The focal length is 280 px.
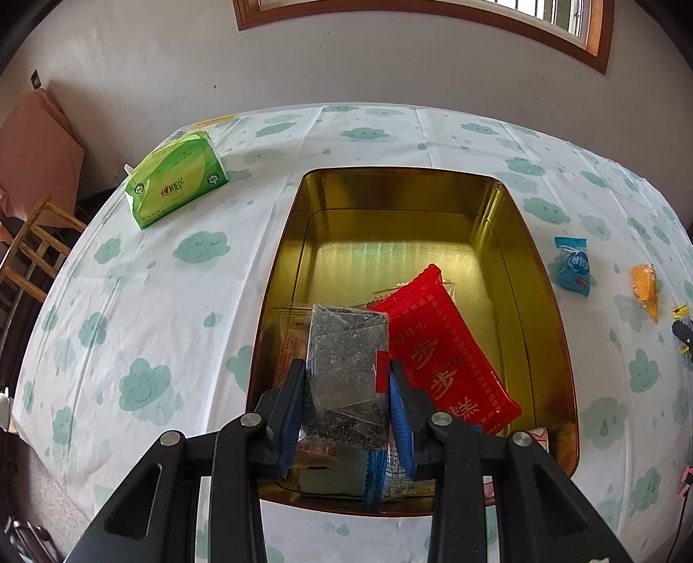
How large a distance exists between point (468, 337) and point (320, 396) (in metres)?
0.083

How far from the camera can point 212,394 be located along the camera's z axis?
167 mm

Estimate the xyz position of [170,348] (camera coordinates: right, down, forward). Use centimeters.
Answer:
(-14.6, 5.3, 18.9)

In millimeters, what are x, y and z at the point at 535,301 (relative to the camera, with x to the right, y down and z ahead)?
(130, 12, 157)

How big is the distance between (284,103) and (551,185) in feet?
3.645

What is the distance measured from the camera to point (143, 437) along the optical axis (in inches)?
5.70

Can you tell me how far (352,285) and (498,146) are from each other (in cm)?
33.4

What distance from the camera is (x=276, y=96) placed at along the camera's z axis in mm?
974

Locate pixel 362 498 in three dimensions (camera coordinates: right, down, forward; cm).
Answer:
(0.8, 11.0, 10.8)

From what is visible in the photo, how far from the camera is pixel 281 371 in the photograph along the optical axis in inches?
5.54

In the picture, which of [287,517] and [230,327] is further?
[230,327]

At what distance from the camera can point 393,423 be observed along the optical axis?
0.095m

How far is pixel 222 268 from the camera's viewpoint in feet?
0.756

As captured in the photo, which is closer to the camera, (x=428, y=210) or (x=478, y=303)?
(x=478, y=303)

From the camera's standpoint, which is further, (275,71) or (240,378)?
(275,71)

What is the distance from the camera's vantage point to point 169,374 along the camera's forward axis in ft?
0.577

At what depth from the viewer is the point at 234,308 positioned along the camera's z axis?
8.12 inches

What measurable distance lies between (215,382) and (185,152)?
0.879ft

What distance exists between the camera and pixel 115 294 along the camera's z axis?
22.6 centimetres

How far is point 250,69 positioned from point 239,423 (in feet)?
4.266

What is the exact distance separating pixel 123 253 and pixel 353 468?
348mm

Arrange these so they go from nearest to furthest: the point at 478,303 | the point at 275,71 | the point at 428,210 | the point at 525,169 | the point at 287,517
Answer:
the point at 287,517 → the point at 478,303 → the point at 428,210 → the point at 525,169 → the point at 275,71

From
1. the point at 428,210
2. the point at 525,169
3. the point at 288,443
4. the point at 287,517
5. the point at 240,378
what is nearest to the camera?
the point at 288,443
